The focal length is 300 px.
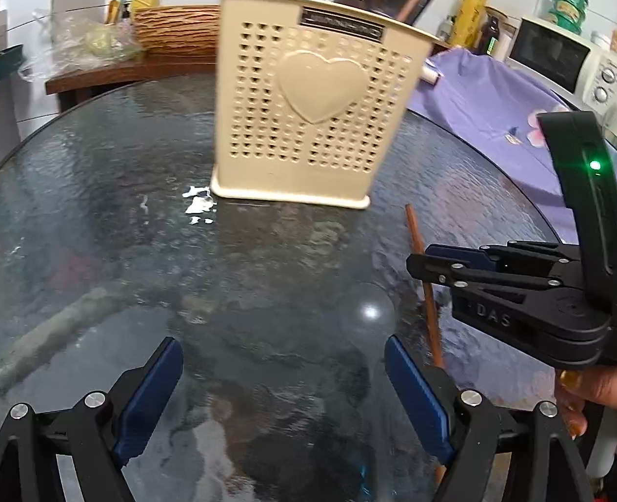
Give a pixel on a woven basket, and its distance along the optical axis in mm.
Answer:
(178,29), 504 mm

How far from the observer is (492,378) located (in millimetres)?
167

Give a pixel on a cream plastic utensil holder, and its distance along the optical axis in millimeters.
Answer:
(310,109), 183 millimeters

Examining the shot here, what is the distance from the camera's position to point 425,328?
18.5 cm

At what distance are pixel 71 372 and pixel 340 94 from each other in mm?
230

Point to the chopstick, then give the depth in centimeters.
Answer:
(431,317), 19.2 centimeters

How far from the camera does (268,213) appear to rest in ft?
0.746

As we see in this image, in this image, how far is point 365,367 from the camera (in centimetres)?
15.7

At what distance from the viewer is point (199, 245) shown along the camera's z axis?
0.191 metres

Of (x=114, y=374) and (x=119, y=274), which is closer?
(x=114, y=374)

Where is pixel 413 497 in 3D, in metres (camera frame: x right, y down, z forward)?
(0.057, 0.124, 0.106)

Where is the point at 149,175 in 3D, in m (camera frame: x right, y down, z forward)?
(-0.139, -0.068, 0.232)

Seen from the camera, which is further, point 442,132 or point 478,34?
point 478,34

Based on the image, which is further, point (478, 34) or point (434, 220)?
point (478, 34)

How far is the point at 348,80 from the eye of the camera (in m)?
0.169

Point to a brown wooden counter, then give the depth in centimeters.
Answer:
(129, 73), 51.0 centimeters

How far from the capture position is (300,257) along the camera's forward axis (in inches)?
8.03

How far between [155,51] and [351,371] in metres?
0.810

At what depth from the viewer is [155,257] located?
176mm

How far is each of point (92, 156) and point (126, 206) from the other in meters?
0.107

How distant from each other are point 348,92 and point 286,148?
6.1 centimetres
